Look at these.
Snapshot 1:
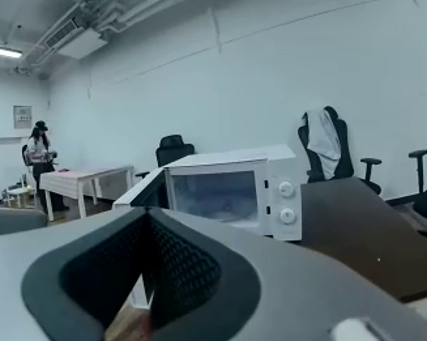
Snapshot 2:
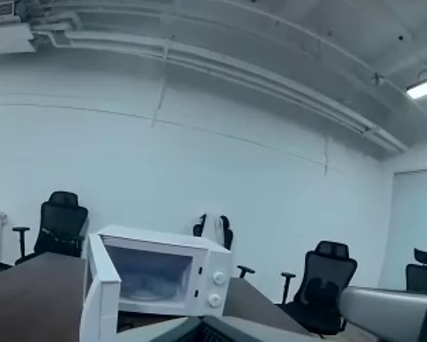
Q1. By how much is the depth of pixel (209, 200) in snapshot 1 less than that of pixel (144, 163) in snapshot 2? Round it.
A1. 5 feet

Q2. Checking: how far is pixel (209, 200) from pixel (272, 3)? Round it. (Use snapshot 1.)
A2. 8 feet

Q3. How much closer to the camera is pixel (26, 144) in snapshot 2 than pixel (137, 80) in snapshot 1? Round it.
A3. 2 feet

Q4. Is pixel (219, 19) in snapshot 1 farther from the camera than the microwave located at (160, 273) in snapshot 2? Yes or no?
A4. Yes

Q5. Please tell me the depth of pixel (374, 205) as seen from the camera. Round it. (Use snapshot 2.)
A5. 10 feet

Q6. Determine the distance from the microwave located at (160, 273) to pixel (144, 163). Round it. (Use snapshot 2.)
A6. 6 feet

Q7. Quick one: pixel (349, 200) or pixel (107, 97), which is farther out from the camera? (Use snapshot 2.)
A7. Pixel (349, 200)

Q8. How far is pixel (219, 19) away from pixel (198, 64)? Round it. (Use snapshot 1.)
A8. 2 feet

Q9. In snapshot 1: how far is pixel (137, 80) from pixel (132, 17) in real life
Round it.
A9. 3 feet

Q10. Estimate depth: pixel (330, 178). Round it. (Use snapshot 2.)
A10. 9 feet

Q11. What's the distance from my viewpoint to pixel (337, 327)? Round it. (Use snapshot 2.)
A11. 4 feet

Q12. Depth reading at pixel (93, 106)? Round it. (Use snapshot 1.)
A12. 10 feet

